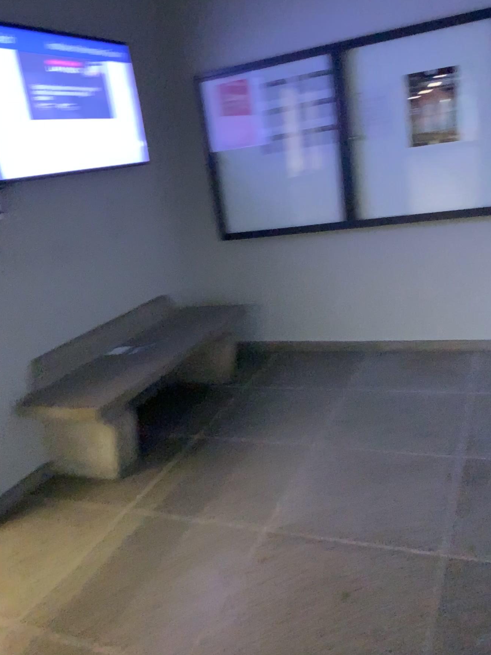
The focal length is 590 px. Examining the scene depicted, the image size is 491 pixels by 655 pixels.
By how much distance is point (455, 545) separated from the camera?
83.7 inches

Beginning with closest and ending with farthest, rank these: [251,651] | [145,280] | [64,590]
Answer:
[251,651]
[64,590]
[145,280]

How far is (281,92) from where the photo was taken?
12.7ft

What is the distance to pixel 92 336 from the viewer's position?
3.45m

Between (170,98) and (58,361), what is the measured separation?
2.07 metres

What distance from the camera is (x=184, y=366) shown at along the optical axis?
3.91 m

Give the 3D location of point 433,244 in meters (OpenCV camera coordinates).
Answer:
(1.21, -0.54, 3.82)

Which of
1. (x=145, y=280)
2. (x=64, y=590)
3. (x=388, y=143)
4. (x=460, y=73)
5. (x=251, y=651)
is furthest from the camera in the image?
(x=145, y=280)

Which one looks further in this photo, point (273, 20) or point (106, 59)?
point (273, 20)

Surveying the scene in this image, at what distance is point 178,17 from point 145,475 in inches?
122

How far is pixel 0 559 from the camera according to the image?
2.45 meters

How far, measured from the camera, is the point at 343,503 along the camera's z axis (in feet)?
8.12

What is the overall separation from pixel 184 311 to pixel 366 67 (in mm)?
1958

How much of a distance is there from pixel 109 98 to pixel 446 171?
6.81 ft

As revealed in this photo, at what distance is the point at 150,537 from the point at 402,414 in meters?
1.48

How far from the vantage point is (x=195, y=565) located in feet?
7.32

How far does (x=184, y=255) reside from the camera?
14.3 ft

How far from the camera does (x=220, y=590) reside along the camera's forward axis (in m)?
2.08

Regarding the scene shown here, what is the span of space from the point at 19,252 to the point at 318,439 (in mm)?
1795

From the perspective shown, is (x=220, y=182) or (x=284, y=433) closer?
(x=284, y=433)

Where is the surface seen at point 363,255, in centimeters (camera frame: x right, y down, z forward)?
(80, -49, 401)

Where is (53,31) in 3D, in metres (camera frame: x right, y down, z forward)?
(-1.02, -1.56, 3.11)

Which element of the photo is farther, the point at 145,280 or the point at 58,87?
the point at 145,280
